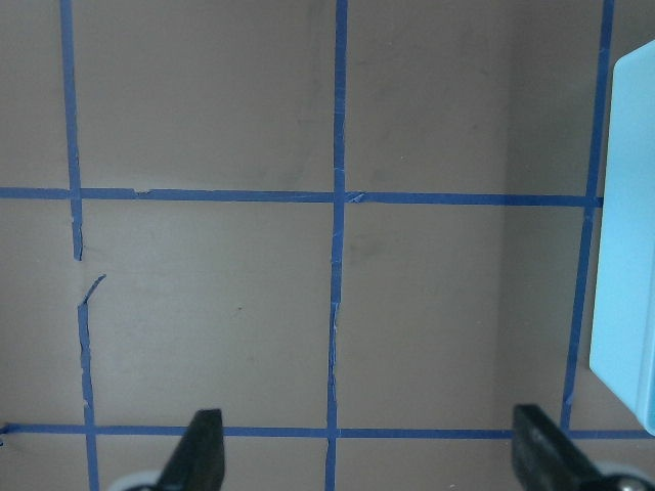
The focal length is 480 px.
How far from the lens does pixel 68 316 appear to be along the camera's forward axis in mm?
465

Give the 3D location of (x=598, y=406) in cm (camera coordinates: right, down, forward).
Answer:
(27.4, 16.4, 48.3)

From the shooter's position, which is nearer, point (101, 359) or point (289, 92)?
point (289, 92)

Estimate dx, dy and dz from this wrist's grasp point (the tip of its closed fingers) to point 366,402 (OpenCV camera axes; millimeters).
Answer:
(26, 101, 321)

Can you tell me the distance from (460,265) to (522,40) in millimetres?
210

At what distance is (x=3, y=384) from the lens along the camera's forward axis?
477mm

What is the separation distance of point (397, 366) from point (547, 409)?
16.1cm

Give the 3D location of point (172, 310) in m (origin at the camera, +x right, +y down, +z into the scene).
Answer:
(-0.153, 0.063, 0.464)

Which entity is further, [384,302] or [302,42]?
[384,302]

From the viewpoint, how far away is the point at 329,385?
47.8 centimetres

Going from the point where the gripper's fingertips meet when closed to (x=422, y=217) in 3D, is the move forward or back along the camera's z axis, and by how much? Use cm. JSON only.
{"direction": "forward", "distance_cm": 28.9}

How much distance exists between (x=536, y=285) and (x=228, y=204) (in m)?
0.306

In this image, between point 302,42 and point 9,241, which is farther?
point 9,241

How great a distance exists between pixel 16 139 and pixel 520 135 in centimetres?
46.3

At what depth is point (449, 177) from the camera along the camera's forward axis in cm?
44.3

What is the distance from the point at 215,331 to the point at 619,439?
0.430 meters

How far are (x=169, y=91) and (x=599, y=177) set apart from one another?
40.4cm

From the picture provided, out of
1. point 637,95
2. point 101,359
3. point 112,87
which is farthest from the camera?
point 101,359

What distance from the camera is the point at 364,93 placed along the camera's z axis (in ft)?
1.410

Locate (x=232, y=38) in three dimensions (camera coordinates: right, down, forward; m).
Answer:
(-0.086, -0.184, 0.421)

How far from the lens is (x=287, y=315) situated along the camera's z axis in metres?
0.466

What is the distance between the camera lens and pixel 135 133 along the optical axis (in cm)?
43.5

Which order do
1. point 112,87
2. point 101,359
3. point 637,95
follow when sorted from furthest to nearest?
point 101,359
point 112,87
point 637,95

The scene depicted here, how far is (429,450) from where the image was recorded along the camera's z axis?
49.2 centimetres

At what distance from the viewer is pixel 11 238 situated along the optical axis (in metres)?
0.452

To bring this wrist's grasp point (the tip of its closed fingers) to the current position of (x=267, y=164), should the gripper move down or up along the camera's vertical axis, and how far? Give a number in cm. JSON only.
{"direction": "up", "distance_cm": 13.3}

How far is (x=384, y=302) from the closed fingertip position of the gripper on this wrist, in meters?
0.306
